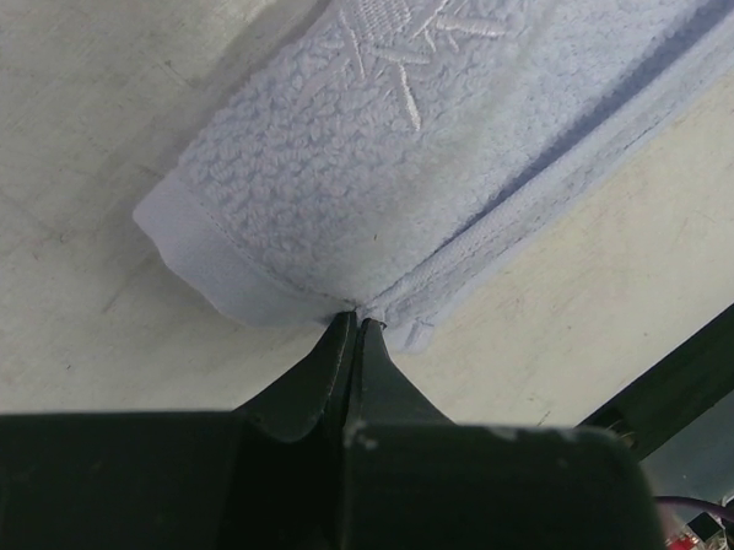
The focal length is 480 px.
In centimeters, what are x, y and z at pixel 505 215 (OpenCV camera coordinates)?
(4.4, -1.9, 15.2)

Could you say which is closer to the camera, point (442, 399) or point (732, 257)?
point (442, 399)

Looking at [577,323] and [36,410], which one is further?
[577,323]

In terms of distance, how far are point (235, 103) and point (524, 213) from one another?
0.096 m

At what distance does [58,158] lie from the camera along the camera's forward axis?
98 millimetres

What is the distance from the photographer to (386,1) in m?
0.104

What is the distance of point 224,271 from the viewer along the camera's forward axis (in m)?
0.125

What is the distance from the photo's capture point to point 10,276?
10.8 cm

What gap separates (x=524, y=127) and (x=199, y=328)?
0.109 metres

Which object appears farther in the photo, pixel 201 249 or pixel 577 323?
pixel 577 323

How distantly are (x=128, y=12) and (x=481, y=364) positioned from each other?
0.171m

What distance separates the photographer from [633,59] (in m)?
0.136

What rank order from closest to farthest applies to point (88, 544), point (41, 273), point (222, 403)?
point (88, 544), point (41, 273), point (222, 403)

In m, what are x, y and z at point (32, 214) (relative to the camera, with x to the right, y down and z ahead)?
(-0.071, -0.013, 0.102)

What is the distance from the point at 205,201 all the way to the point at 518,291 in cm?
12.1

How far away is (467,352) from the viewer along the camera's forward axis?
194mm

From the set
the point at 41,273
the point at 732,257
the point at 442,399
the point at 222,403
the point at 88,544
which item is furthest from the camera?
the point at 732,257

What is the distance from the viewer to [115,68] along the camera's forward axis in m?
0.092

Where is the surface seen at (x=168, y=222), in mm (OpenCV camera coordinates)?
(-47, -12, 113)

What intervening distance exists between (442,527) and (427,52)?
10.8 centimetres

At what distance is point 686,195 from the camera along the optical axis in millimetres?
193

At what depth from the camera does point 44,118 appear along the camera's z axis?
0.093 meters

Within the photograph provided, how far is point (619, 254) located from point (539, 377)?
70 millimetres
